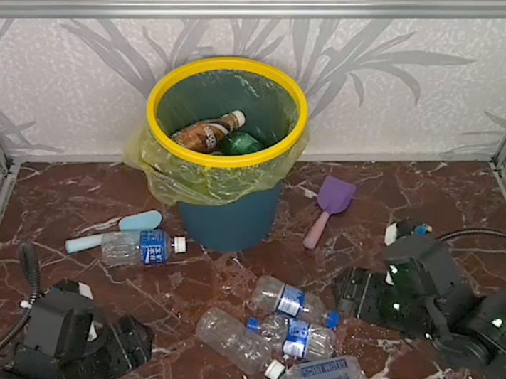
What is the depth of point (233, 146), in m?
1.03
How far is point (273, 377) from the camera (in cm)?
87.2
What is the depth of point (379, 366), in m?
0.92
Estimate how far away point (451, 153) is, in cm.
128.1
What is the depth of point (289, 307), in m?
0.94
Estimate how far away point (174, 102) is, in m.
0.97
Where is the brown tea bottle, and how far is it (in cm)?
(198, 137), 97.8 cm
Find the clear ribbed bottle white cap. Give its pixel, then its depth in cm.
(250, 349), 87.7 cm
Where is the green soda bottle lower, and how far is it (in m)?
(232, 143), 1.031 m
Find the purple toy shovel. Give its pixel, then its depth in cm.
(336, 195), 116.7 cm
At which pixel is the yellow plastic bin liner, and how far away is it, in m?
(183, 184), 0.881 m
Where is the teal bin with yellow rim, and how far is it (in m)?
(248, 226), 1.113 m
